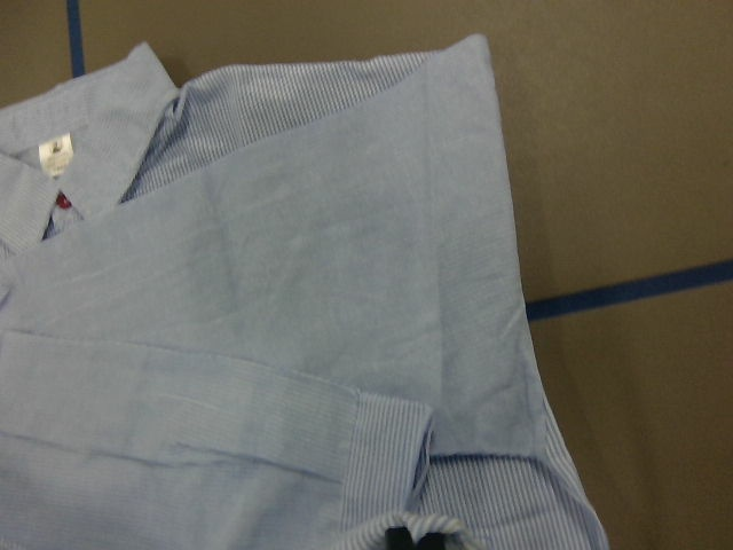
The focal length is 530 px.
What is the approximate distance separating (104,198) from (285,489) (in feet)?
0.698

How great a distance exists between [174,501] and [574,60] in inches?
12.74

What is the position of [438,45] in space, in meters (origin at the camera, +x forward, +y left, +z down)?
(0.310, -0.041, -0.133)

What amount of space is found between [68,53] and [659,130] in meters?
0.382

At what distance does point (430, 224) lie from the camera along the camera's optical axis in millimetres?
282

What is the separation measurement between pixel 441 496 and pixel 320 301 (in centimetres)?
11.7

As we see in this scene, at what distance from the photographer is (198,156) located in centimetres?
33.2

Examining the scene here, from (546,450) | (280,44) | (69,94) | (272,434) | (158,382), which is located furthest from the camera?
(69,94)

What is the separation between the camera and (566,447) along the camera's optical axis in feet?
0.820

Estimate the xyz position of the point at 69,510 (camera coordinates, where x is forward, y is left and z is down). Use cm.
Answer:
(29.6, 16.7, 13.3)

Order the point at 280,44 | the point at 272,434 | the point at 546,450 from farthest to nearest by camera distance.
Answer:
the point at 280,44 → the point at 272,434 → the point at 546,450

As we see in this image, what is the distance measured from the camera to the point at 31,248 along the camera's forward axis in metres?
0.345

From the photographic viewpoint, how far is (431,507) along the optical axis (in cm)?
26.0

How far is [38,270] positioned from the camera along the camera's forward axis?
0.339 meters

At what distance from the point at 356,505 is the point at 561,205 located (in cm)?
18.5

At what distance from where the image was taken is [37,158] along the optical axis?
35.7 cm

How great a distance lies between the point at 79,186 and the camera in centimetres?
34.3

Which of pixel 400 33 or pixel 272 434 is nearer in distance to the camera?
pixel 272 434

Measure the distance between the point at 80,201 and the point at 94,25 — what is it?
0.422 ft

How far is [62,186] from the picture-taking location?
13.67 inches

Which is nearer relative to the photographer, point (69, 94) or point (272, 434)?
point (272, 434)

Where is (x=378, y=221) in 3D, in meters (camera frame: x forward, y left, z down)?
(0.291, -0.006, -0.028)

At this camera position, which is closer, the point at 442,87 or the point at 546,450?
the point at 546,450
